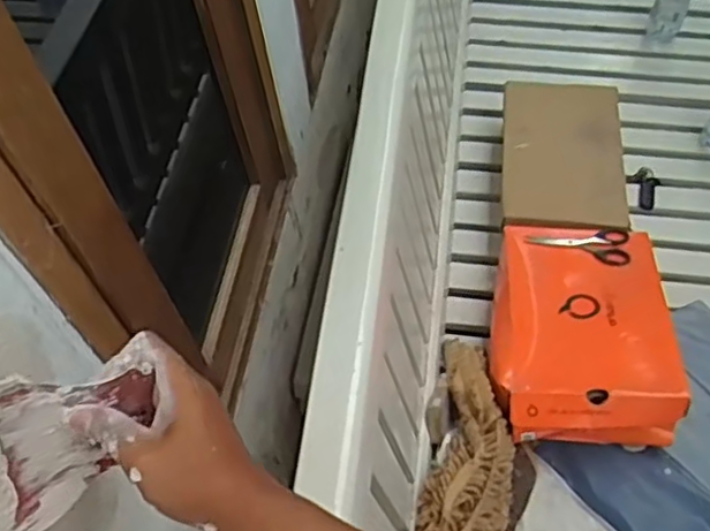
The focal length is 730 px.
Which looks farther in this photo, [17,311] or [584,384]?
[584,384]

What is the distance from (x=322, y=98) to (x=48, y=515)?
3.167ft

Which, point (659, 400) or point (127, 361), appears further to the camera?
point (659, 400)

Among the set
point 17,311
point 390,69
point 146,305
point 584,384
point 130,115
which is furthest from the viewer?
point 130,115

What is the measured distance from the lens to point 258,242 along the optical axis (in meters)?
1.021

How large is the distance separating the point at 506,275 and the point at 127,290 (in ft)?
2.056

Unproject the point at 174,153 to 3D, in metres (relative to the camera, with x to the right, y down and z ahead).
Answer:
(-0.335, -0.210, 1.395)

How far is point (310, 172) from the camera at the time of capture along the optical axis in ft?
4.199

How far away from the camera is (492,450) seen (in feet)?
2.851

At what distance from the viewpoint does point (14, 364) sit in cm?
46.2

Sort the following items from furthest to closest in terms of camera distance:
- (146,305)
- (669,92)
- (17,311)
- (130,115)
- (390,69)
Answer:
(669,92)
(130,115)
(390,69)
(146,305)
(17,311)

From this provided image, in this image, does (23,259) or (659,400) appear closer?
(23,259)

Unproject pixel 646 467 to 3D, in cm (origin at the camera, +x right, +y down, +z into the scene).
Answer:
(38.7, 26.8, 94.9)

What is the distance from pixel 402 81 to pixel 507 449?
46.0cm

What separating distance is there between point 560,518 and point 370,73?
59.9cm

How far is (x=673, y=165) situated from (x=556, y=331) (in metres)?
0.592

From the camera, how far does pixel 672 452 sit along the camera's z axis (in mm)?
953

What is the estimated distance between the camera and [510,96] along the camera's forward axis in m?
1.298

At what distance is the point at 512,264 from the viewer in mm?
1086

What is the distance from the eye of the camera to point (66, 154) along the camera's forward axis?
525 millimetres

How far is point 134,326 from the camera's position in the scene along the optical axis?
63.9 centimetres

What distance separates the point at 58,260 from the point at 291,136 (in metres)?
0.676

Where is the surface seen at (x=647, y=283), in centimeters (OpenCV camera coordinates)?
(42.7, 2.7, 104.0)
